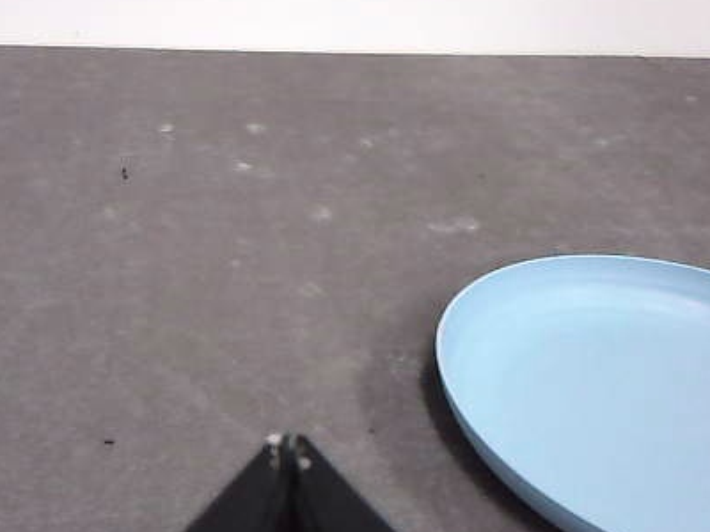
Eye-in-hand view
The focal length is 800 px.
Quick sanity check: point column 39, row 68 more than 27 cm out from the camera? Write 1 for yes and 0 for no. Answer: 1
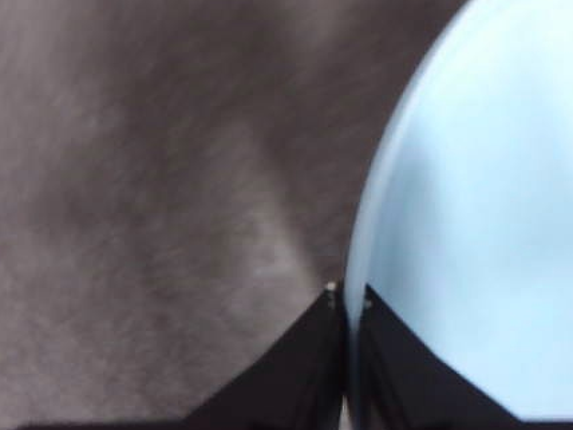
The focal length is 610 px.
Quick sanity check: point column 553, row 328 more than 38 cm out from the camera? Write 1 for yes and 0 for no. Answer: 0
